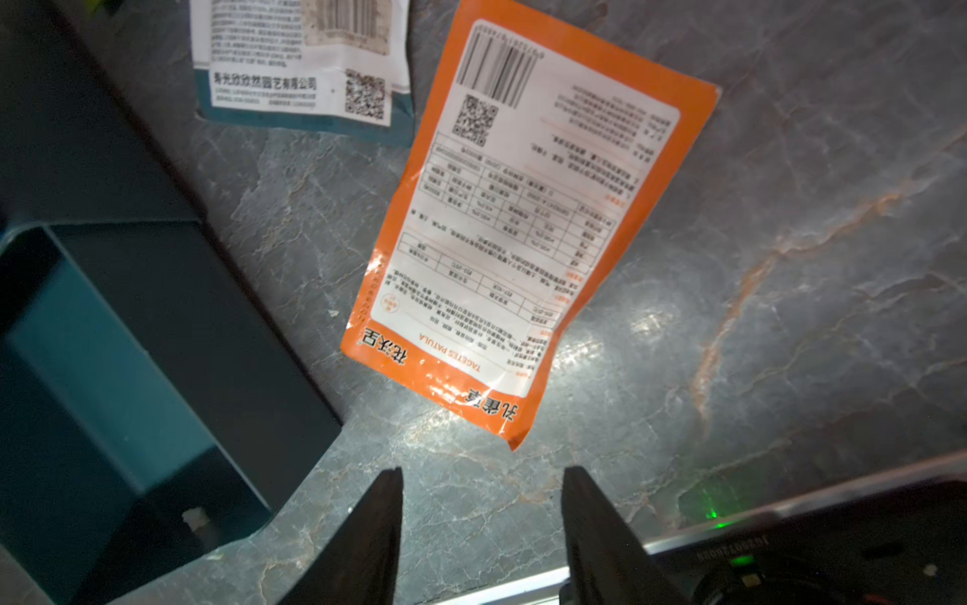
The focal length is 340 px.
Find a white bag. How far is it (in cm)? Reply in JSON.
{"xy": [303, 57], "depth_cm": 14.8}
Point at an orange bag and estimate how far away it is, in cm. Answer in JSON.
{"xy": [523, 220], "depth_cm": 15.9}
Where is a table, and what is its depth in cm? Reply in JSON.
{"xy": [784, 262], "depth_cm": 14.4}
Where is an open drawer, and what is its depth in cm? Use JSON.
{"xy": [105, 367], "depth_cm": 23.1}
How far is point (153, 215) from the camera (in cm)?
16.5
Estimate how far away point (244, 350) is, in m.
0.18
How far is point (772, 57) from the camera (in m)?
0.13
